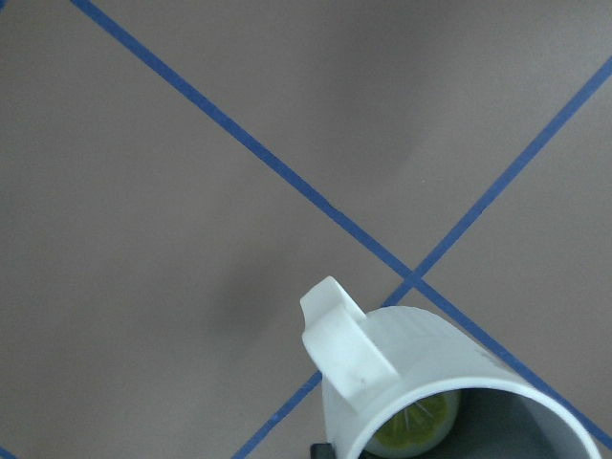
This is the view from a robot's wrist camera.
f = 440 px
the point at [282, 57] depth value:
0.35 m
the point at [506, 237] distance from lens:
0.37 m
camera depth of the point at [535, 233]:
0.37 m
est. distance the point at [77, 236] to the point at [282, 57]:
0.23 m
